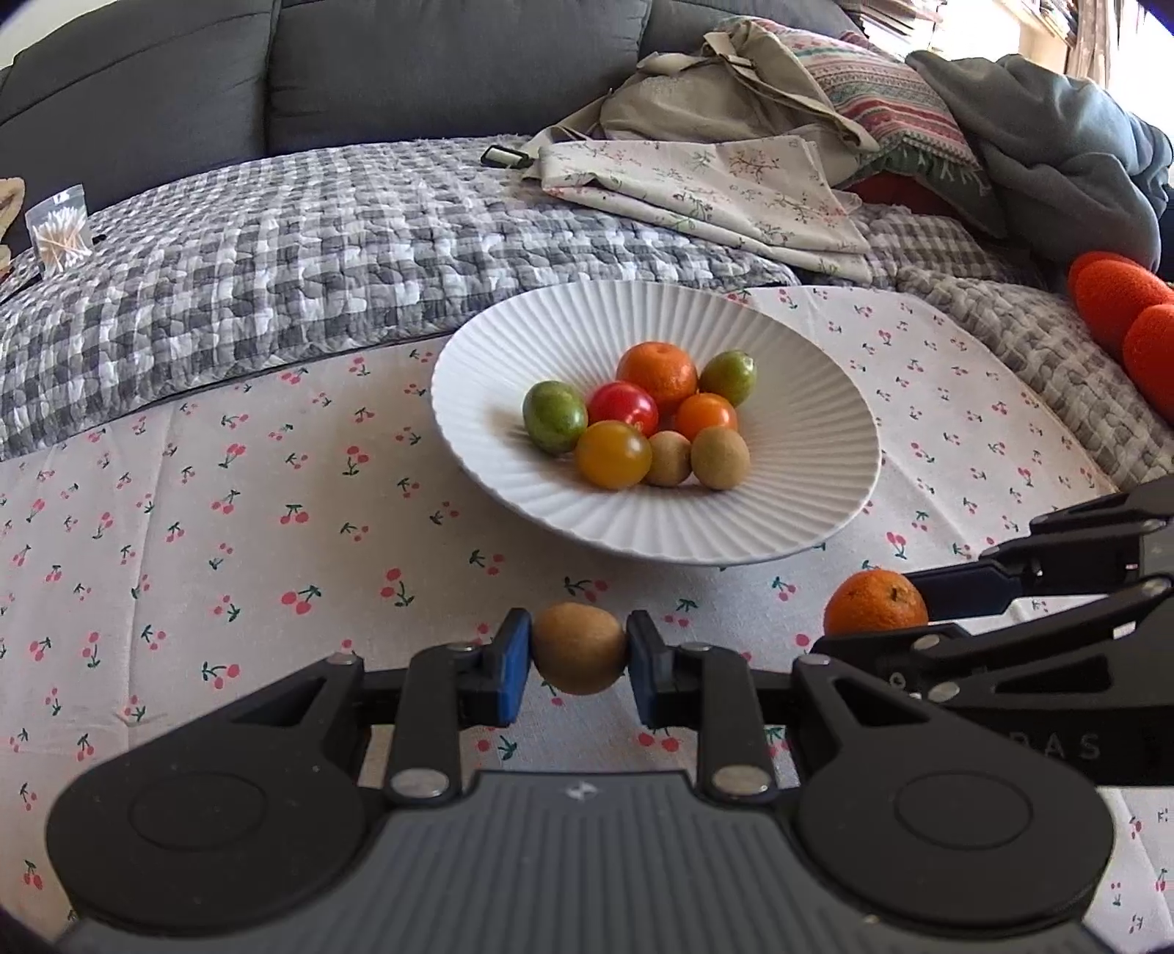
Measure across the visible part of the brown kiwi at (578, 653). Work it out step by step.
Physical size: about 2.5 cm
Endpoints: (578, 603), (578, 695)
Apparent size = 695 - 603 = 92 px
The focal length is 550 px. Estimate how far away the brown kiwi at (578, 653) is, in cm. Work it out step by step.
Distance from the camera = focal length * physical size / apparent size = 550 * 2.5 / 92 = 14.9 cm
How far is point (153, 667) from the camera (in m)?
0.17
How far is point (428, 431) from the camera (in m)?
0.27
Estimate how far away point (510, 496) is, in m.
0.19
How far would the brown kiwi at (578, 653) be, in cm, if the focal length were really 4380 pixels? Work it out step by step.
Distance from the camera = focal length * physical size / apparent size = 4380 * 2.5 / 92 = 119.0 cm
